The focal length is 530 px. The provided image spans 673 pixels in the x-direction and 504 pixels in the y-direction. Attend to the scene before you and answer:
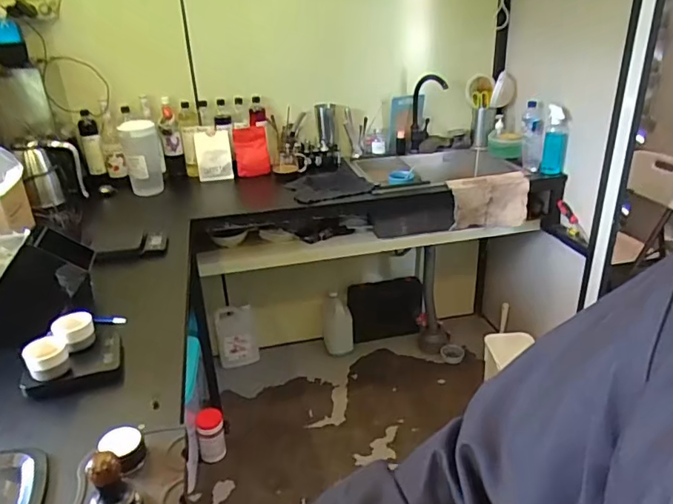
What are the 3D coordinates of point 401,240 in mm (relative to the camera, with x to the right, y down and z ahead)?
(252, -45, 2041)

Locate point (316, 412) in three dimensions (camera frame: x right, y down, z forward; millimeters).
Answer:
(-86, 707, 2312)

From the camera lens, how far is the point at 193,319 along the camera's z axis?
6.379ft

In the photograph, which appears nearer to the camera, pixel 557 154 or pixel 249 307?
pixel 557 154

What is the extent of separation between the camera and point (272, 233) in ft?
6.41

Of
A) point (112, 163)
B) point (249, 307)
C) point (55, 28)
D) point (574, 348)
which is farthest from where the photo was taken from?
point (249, 307)

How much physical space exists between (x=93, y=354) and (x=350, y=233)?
4.003 ft

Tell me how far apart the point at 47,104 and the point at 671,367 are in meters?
1.88

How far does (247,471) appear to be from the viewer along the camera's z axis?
1.98m

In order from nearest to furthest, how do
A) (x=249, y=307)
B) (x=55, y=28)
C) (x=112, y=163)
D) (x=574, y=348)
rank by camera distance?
(x=574, y=348) → (x=55, y=28) → (x=112, y=163) → (x=249, y=307)

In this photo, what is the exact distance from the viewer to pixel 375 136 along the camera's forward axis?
2.21 metres

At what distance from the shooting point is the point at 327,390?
2422 mm

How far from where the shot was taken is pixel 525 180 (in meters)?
2.04

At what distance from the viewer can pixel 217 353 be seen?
98.35 inches

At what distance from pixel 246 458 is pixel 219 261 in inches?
30.74

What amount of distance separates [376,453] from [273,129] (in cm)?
131.3

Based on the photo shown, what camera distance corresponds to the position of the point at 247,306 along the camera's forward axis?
8.121ft

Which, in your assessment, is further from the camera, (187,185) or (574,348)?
(187,185)

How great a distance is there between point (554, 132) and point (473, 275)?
0.68 metres

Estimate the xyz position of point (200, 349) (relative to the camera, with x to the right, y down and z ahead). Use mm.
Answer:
(-530, 380, 2047)

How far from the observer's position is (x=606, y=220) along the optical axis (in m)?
1.94

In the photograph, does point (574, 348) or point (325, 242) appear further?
point (325, 242)

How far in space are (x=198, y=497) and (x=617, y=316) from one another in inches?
74.17
